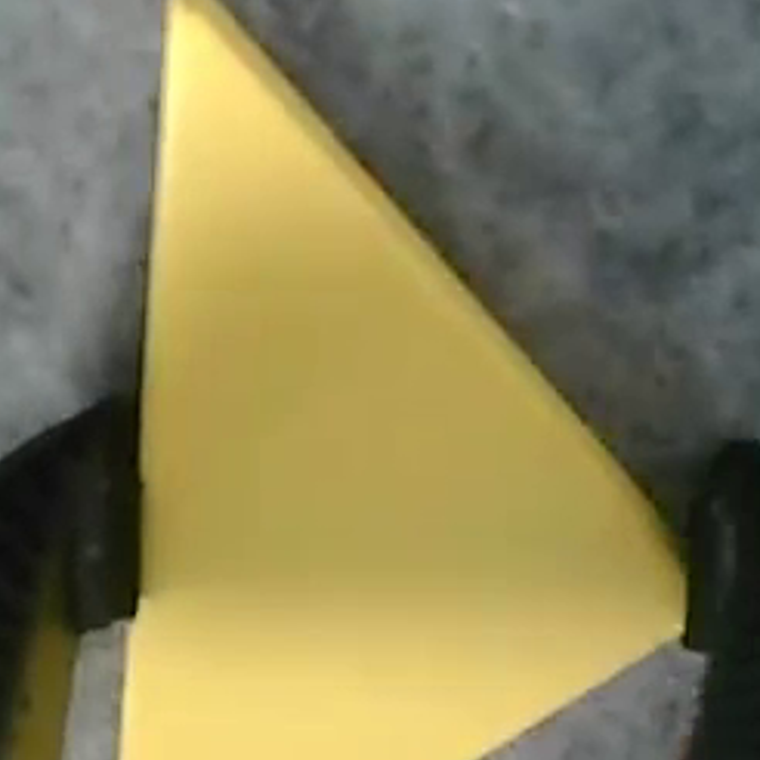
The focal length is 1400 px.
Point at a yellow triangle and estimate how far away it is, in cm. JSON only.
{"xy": [400, 557], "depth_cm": 11.4}
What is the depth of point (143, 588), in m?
0.12
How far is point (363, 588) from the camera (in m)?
0.12
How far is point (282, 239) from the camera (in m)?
0.10
